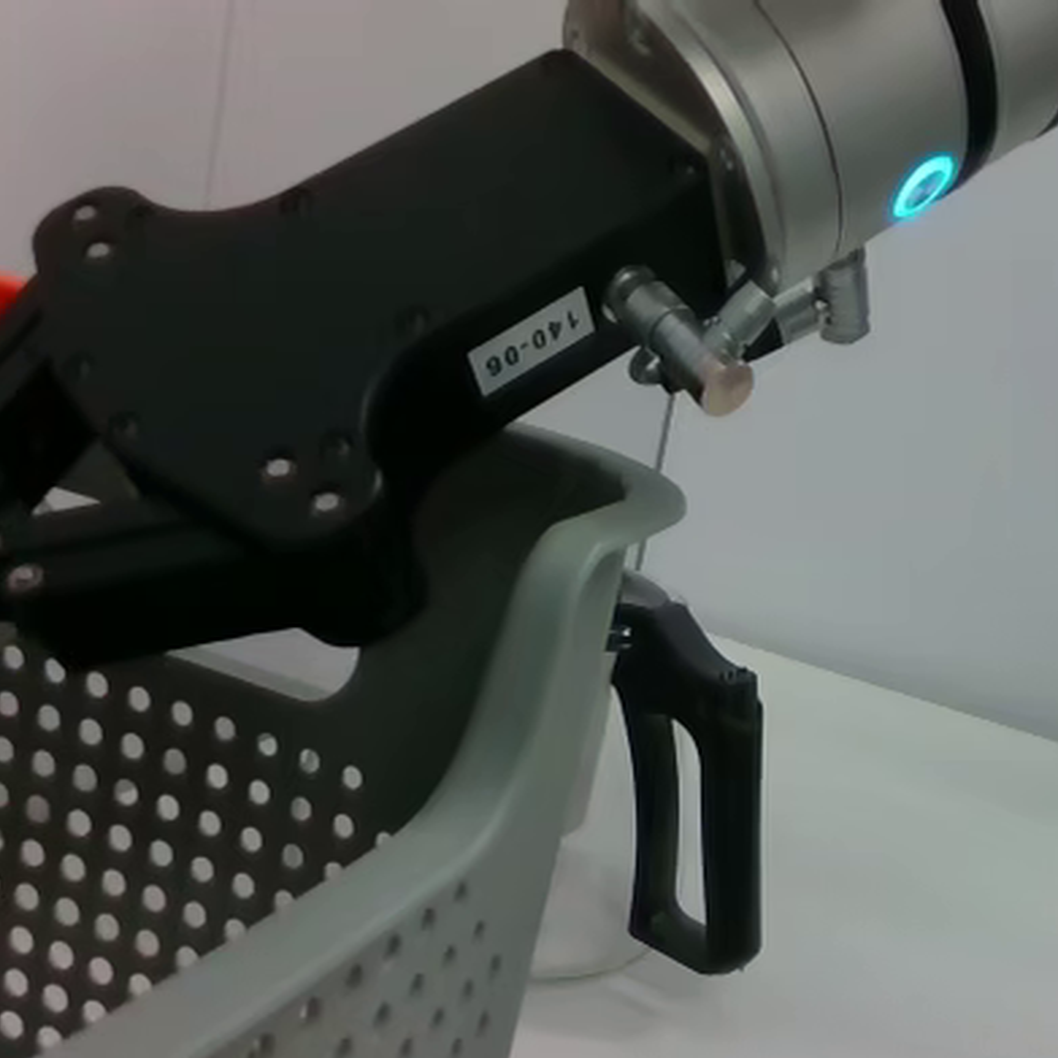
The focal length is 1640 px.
In real life, the black handle is about 10.8 centimetres long.
The estimated depth of the grey-green perforated storage bin from the camera is 33.1 centimetres.
The real-world distance between the black handle @ (672, 675) and the grey-green perforated storage bin @ (234, 907) is approximately 16.3 centimetres.
The camera is separated from the black handle by 46.6 centimetres.
